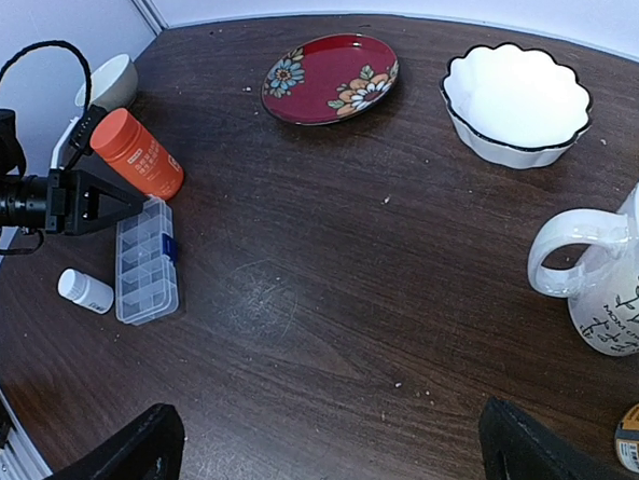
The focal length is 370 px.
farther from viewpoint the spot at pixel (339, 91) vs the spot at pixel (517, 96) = spot at pixel (339, 91)
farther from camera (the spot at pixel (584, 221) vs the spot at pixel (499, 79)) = spot at pixel (499, 79)
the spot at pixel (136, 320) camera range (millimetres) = 318
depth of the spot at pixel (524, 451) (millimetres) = 70
